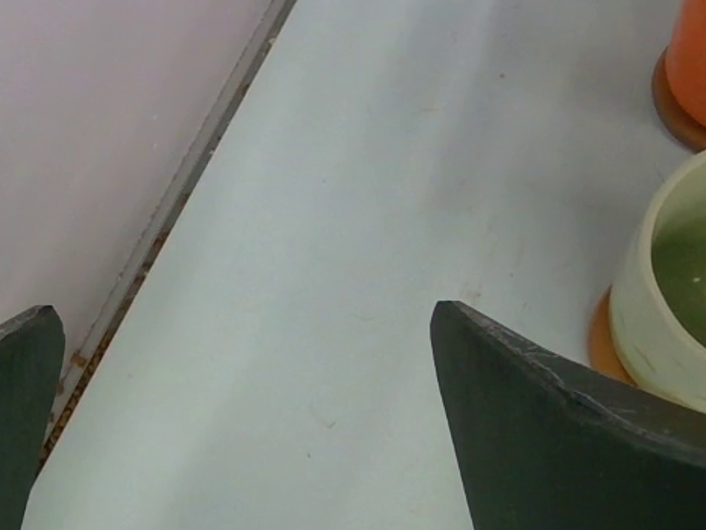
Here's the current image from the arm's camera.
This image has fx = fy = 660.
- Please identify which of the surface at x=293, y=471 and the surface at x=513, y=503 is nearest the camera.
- The nearer one is the surface at x=513, y=503.
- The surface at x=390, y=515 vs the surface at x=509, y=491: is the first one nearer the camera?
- no
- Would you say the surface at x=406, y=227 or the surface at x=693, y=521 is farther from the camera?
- The surface at x=406, y=227 is the more distant one.
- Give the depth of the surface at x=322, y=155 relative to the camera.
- Depth: 37.0 centimetres.
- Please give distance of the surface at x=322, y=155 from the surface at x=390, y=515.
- I'd say 19.0 centimetres.
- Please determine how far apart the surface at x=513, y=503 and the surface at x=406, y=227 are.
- Around 24.1 centimetres, point to point.
